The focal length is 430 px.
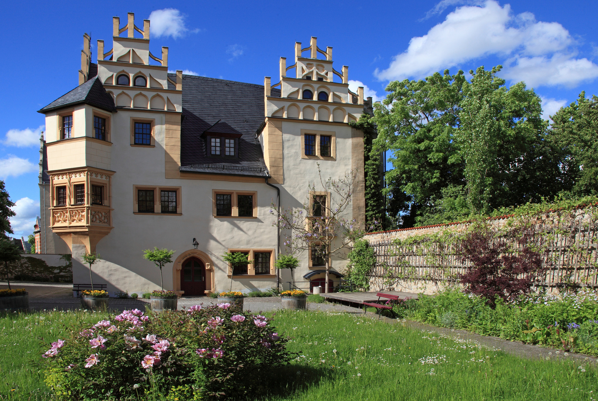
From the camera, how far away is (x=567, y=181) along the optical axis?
26578mm

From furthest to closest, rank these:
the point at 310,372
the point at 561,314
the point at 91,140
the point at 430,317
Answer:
1. the point at 91,140
2. the point at 430,317
3. the point at 561,314
4. the point at 310,372

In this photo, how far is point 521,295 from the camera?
10.4m

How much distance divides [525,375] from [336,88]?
19753 mm

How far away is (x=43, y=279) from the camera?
1168 inches

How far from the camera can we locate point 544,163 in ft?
86.4

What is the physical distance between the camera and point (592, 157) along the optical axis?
84.8ft

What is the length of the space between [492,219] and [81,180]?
16.4m

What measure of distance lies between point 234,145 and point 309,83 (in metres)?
5.34

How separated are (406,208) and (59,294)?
18.6 m

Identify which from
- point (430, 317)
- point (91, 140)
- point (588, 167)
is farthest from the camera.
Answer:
point (588, 167)

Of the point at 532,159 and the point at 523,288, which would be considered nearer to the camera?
the point at 523,288

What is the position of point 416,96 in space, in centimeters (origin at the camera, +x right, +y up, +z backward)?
(666, 591, -2428)

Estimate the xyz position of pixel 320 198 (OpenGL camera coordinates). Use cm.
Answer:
(113, 9, -2294)

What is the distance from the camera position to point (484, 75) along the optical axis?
80.5 feet

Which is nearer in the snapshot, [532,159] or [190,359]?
[190,359]

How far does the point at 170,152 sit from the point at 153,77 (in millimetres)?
3856

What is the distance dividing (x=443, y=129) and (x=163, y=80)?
49.1ft

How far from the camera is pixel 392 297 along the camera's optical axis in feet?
43.4

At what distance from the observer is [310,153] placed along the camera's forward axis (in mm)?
23172

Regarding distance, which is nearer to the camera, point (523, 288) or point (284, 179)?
point (523, 288)

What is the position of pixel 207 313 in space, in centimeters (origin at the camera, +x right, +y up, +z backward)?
(-120, -149, -562)

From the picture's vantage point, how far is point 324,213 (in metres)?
22.8
